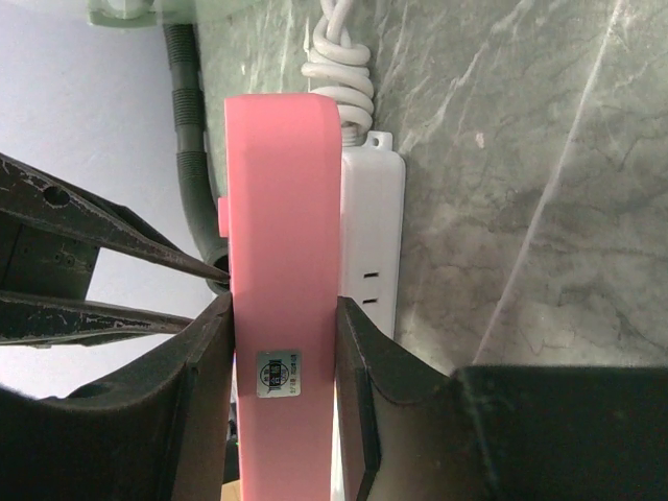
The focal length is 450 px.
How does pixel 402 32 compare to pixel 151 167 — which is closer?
pixel 402 32

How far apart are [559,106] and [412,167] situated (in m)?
0.07

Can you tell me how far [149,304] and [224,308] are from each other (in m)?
0.72

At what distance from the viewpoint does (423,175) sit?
193 millimetres

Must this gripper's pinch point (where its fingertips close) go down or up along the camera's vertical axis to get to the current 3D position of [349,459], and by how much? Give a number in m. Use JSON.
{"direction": "down", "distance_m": 0.029}

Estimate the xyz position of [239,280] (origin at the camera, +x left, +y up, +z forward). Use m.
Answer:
(0.026, -0.008, 0.124)

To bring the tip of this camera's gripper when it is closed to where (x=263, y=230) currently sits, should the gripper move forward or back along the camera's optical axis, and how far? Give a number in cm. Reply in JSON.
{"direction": "back", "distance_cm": 2.8}

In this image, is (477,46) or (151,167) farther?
(151,167)

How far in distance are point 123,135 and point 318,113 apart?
2.338ft

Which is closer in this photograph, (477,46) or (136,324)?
(477,46)

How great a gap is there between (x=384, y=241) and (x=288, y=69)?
18.6 centimetres

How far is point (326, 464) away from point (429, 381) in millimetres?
89

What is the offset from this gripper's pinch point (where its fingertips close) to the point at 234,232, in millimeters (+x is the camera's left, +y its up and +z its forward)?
(12, 23, -29)

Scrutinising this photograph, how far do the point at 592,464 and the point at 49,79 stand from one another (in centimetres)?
82.6

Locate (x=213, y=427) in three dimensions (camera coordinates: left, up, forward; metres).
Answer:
(0.028, -0.041, 0.103)

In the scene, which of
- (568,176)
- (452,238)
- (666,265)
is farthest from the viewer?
(452,238)

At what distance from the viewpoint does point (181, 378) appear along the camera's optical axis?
8.0 centimetres

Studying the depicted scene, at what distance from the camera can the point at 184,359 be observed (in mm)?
89

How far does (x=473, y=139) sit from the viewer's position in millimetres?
164

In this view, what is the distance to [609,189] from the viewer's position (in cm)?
12.1

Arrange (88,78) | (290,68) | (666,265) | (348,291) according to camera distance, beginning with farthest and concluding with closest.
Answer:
1. (88,78)
2. (290,68)
3. (348,291)
4. (666,265)

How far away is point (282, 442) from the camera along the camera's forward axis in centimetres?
14.4

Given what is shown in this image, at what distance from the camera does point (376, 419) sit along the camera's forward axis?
0.205ft

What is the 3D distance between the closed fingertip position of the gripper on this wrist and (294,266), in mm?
28

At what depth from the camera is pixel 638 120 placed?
0.11 meters

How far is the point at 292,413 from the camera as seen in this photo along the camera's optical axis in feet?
0.46

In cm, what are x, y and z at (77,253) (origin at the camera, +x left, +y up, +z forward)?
(12.7, -0.1, 21.6)
